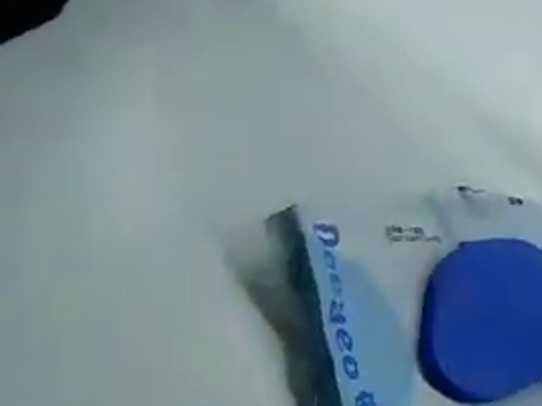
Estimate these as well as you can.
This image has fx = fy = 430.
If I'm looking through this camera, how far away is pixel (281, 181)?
Roughly 19.4 centimetres.
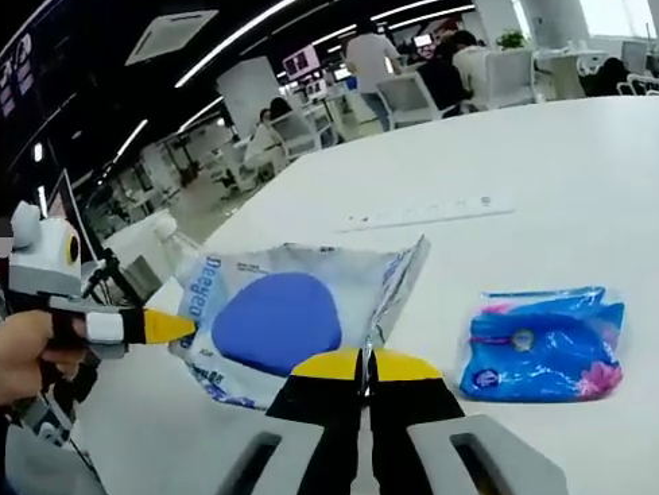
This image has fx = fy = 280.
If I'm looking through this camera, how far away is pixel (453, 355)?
Roughly 21.6 centimetres.
